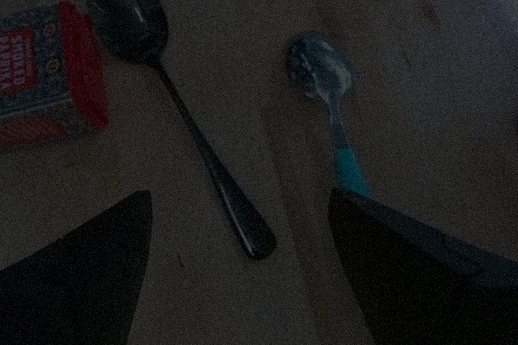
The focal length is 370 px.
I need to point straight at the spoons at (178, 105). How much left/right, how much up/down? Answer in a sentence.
Aligning the claw with the spoons at (178, 105) in the gripper's frame takes 3.2 centimeters left and 0.2 centimeters up.
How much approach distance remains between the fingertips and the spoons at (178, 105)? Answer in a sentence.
Projected onto the approach axis, the distance from the fingertips to the spoons at (178, 105) comes to 11.9 centimeters.
